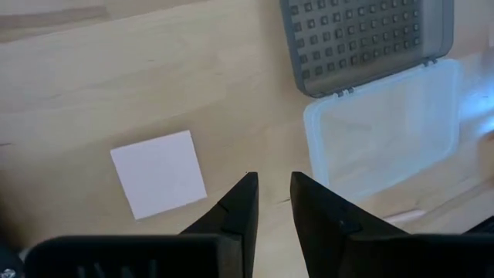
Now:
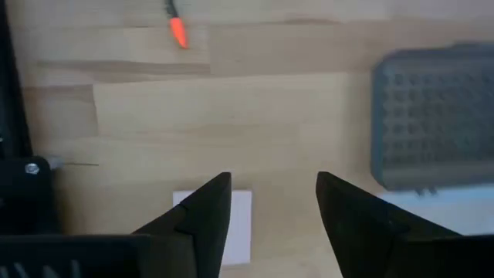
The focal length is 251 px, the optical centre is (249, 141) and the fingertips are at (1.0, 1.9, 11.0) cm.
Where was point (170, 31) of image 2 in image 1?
out of view
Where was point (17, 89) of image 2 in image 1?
out of view
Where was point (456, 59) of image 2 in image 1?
out of view
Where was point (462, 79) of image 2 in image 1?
out of view
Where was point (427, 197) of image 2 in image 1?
[346, 97]
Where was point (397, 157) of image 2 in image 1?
[317, 67]
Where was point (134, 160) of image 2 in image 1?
[56, 127]
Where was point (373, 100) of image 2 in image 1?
[283, 16]
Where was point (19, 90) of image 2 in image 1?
out of view
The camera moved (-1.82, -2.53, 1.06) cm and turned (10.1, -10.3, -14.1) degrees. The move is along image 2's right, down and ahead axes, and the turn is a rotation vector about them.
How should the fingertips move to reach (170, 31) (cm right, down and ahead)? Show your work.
In image 1: out of view, so can't triangulate
Depth by eye ≈ 23.1 cm
Right of the camera = (x - centre x) · depth / focal length = (170 - 249) · 23.1 / 251 = -7.3 cm
Down from the camera = (y - centre y) · depth / focal length = (31 - 141) · 23.1 / 251 = -10.1 cm
Offset = (right, down, depth) - fingertips = (-7.3, -10.1, 23.1) - (1.0, 1.9, 11.0) = (-8.3, -12.0, 12.1) cm
Between the fingers? no
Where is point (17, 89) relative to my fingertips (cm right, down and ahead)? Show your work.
In image 1: out of view, so can't triangulate
Depth by eye ≈ 21.4 cm
Right of the camera ≈ -20.1 cm
Down from the camera ≈ -4.5 cm
Offset = (right, down, depth) - fingertips = (-20.1, -4.5, 21.4) - (1.0, 1.9, 11.0) = (-21.1, -6.4, 10.4) cm
Between the fingers? no
